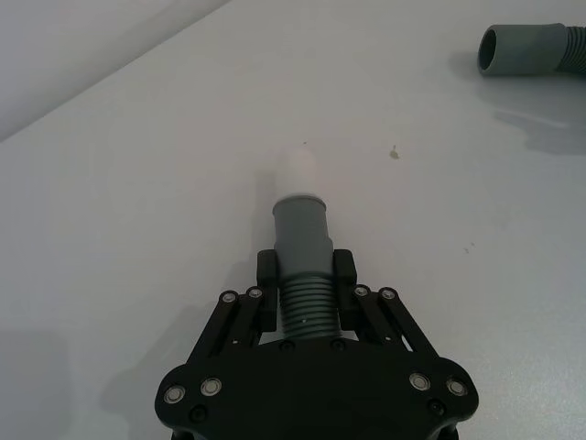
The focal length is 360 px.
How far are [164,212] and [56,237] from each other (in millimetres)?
52

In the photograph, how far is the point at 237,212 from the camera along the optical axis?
0.625 ft

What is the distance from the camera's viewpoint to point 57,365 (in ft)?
0.499

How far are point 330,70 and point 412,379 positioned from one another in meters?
0.195

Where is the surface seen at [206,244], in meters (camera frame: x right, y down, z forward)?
(-0.043, 0.012, 0.182)

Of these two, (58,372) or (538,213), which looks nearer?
(58,372)

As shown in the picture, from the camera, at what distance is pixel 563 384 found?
0.158 metres

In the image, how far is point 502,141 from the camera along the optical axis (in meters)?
0.222

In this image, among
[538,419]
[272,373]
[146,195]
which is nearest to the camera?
[272,373]

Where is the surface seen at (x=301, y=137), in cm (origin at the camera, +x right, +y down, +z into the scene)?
(0.5, -4.8, 20.5)

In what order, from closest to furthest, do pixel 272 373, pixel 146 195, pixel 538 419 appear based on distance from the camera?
pixel 272 373 < pixel 538 419 < pixel 146 195

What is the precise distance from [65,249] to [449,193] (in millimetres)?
200

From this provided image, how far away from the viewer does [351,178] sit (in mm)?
196

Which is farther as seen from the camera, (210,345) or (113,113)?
(113,113)

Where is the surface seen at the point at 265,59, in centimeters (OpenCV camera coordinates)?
(-1.7, -10.4, 23.1)

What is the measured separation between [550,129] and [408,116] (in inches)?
3.83

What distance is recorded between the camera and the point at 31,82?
0.229 metres

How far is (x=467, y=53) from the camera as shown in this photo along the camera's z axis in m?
0.260

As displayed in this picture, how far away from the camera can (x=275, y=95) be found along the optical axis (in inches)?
8.58

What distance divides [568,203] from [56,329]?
0.902ft

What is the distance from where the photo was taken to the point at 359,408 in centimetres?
9.4

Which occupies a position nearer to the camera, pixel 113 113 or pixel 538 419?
pixel 538 419

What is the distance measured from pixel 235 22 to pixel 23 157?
158 mm
